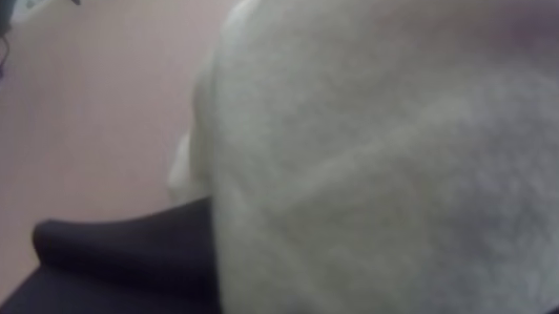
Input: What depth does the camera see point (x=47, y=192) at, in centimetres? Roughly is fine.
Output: Somewhere near 44cm.
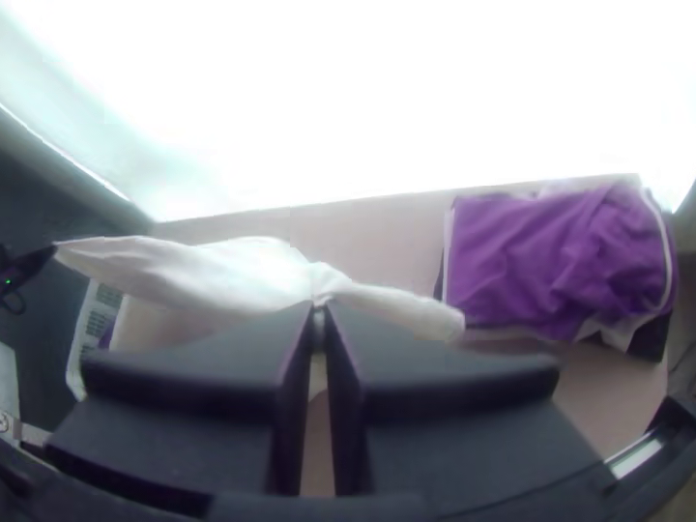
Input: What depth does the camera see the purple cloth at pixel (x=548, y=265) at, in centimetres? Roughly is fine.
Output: Somewhere near 30cm.
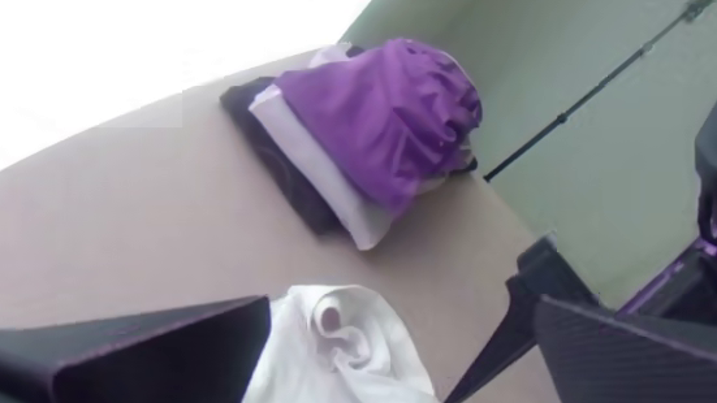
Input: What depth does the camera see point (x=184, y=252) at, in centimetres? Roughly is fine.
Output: Somewhere near 33cm.
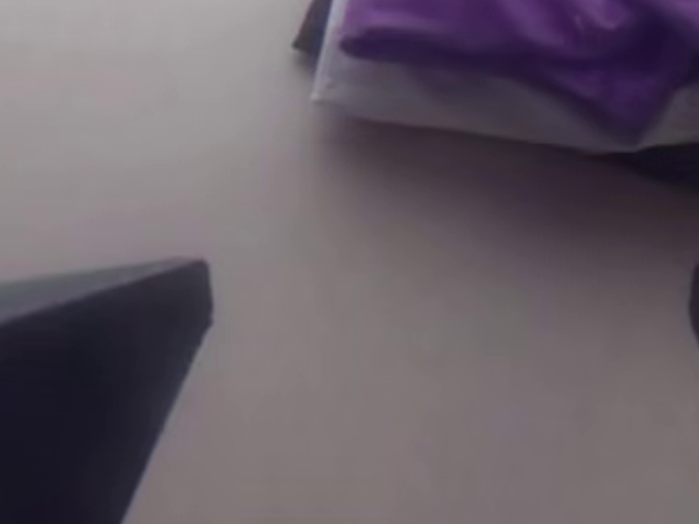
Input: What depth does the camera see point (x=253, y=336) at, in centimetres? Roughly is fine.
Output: Somewhere near 38cm.
